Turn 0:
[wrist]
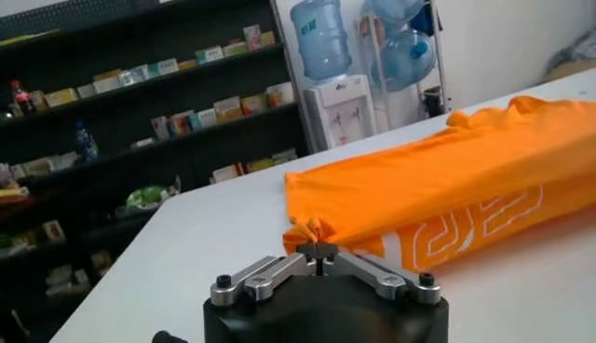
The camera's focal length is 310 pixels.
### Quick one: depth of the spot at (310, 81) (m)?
1.72 meters

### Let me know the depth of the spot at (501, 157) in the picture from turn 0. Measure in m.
0.41 meters

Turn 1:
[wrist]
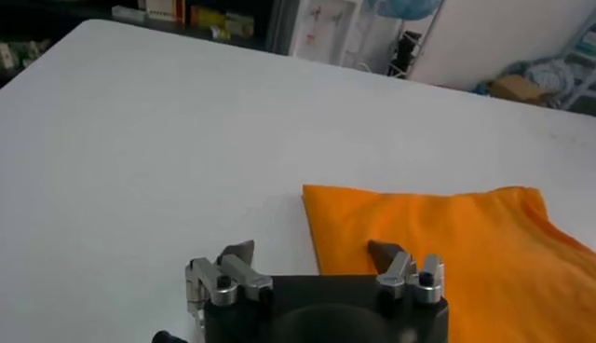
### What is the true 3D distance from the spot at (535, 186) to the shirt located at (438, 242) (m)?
0.26 meters

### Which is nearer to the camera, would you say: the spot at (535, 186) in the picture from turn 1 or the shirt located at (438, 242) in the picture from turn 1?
the shirt located at (438, 242) in the picture from turn 1

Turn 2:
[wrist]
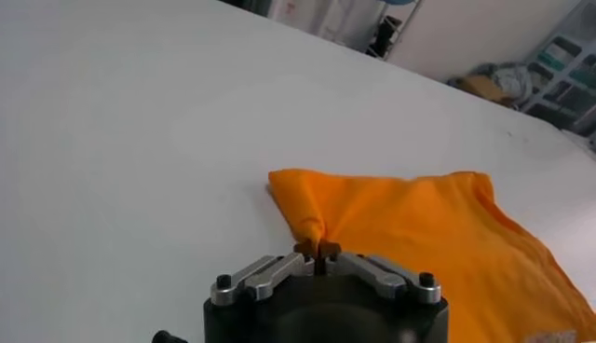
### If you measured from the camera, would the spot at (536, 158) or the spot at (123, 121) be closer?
the spot at (123, 121)

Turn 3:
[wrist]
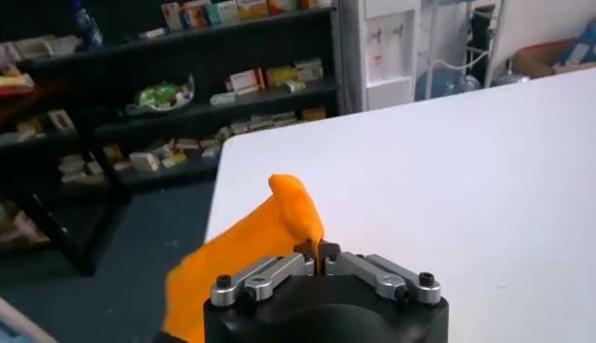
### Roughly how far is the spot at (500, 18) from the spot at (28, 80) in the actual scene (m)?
2.19 meters

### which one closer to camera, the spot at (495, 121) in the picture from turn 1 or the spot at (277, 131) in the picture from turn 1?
the spot at (277, 131) in the picture from turn 1

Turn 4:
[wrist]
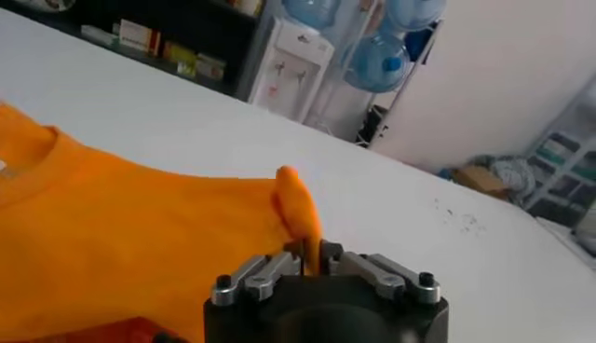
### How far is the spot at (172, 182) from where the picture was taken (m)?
0.28 meters

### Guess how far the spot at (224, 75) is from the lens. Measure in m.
1.69 meters

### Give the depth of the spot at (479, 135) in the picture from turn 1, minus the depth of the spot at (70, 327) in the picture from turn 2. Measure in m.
0.38 meters

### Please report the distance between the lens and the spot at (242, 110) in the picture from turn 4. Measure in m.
0.52 meters

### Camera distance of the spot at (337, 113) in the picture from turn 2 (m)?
0.38 meters

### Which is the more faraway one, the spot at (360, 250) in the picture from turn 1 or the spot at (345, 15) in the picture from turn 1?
the spot at (345, 15) in the picture from turn 1

